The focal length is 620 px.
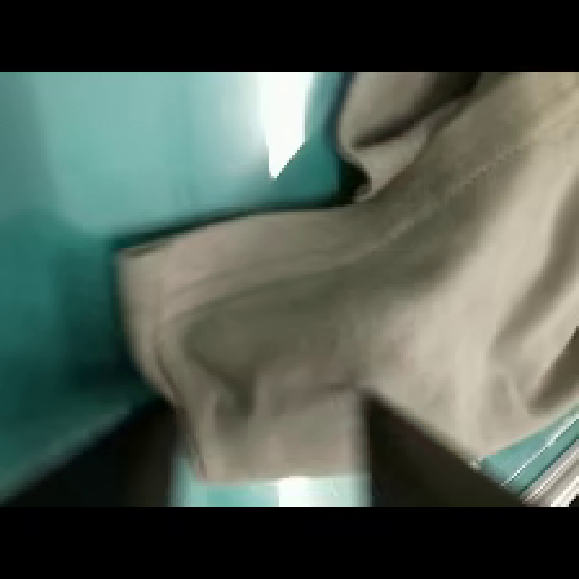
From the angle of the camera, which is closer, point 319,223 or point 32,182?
point 32,182

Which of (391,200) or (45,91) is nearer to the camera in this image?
(45,91)

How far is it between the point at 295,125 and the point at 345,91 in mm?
17

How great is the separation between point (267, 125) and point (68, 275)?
5.8cm

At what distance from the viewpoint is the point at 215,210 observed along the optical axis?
14.7 cm

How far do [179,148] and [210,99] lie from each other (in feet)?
0.042

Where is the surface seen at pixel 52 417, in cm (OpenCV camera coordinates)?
(-5.0, 2.7, 14.3)

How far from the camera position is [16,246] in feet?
0.405

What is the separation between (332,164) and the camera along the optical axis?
163 millimetres

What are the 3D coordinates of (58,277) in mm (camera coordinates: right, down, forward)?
(-45, -5, 131)

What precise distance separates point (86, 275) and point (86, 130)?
3.1 centimetres

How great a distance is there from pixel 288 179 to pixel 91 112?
0.053 metres

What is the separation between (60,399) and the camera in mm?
142

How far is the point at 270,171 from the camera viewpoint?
15.3 cm

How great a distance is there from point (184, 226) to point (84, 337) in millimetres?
34

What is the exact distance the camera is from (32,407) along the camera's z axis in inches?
5.48

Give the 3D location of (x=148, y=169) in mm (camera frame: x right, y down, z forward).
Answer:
(-26, -28, 134)

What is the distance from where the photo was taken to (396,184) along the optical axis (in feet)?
0.579

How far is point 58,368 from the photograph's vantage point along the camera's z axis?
0.456ft

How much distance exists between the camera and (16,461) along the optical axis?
0.465ft
